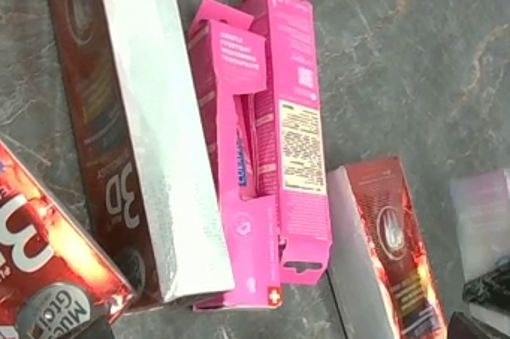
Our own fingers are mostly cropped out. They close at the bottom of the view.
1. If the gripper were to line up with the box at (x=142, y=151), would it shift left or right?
left
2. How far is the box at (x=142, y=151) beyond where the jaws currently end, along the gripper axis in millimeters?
113
